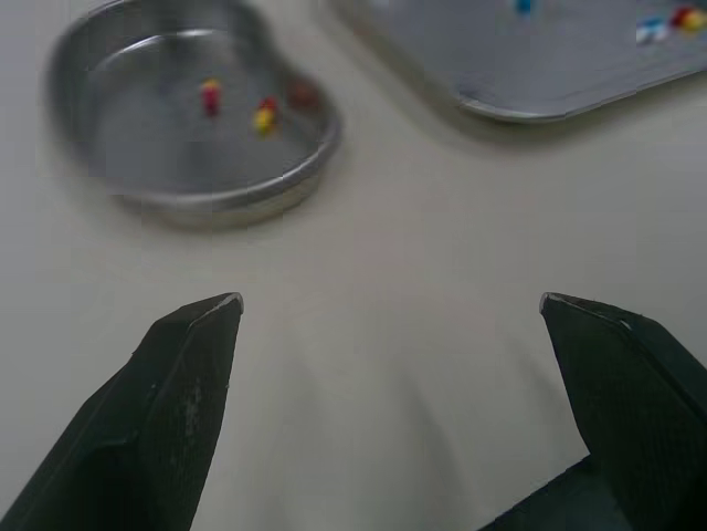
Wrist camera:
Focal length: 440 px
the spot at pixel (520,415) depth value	14 centimetres
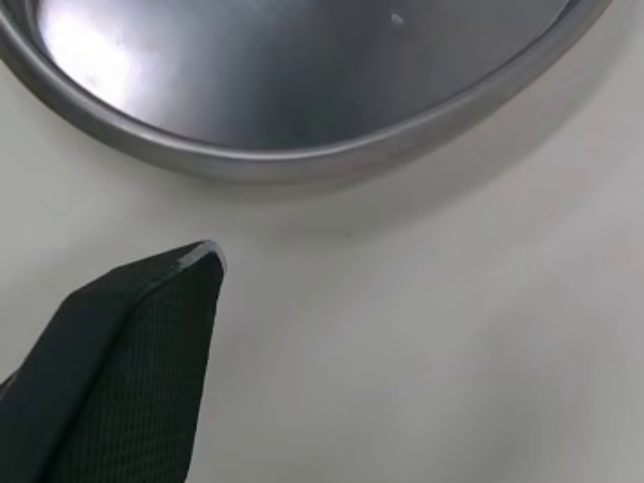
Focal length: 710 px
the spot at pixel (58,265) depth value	16 centimetres
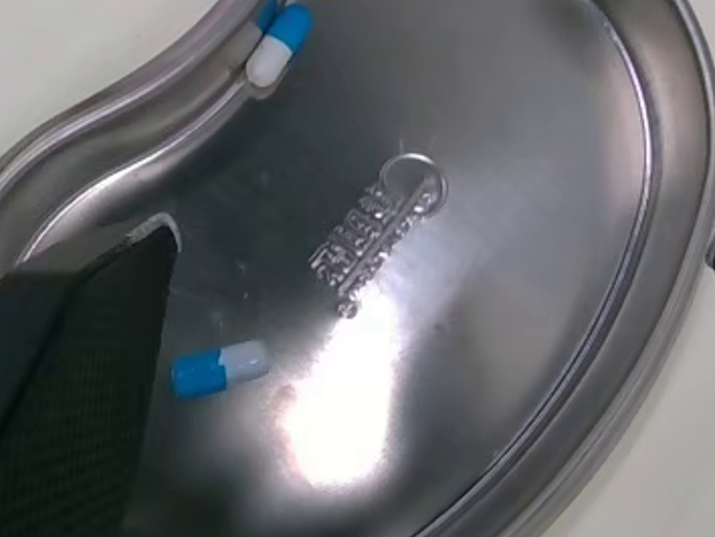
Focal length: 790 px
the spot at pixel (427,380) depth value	17 centimetres
